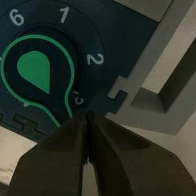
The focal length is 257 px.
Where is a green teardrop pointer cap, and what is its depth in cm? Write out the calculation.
Position in the image: (38, 67)
Endpoints: (18, 72), (50, 72)
Size in the image = 50 - 18 = 32 px
Physical size ~ 1.7 cm
Depth = focal length * physical size / size in the image = 257 * 1.7 / 32 = 13.7 cm
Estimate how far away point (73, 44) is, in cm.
15.1
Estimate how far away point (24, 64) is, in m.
0.136
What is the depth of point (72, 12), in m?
0.145
